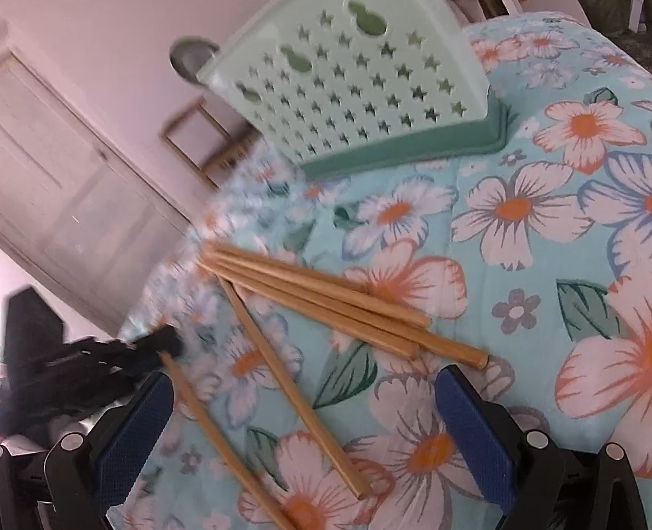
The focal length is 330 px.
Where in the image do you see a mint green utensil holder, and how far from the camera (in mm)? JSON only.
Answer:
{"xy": [348, 61], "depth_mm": 164}

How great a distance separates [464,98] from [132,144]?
1.776m

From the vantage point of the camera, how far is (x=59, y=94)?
1.135 metres

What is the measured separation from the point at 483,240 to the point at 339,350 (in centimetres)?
8.0

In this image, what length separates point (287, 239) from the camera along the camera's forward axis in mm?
233

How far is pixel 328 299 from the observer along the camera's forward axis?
0.546ft

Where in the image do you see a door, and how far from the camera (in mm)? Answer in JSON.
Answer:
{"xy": [42, 183], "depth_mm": 1214}

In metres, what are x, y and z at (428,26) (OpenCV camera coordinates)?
(0.053, -0.118, 0.123)

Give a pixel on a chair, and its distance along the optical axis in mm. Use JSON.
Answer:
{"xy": [239, 148], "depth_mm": 1365}

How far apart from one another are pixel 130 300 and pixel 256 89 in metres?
1.797

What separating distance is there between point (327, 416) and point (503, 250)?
9.8 centimetres

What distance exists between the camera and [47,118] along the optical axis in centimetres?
117.2

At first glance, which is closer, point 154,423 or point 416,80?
point 154,423

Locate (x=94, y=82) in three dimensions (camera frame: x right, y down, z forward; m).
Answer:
(-1.220, -1.027, 1.226)

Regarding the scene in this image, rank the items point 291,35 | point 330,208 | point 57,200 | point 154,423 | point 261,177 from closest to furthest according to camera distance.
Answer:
point 154,423, point 291,35, point 330,208, point 261,177, point 57,200

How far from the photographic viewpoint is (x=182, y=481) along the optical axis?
0.135m

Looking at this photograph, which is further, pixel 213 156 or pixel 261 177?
pixel 213 156

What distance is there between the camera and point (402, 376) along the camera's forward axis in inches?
4.52

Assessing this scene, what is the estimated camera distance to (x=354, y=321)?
144mm

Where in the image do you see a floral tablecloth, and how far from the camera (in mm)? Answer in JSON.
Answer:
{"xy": [570, 230], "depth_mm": 101}

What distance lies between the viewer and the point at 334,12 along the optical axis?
0.134 meters
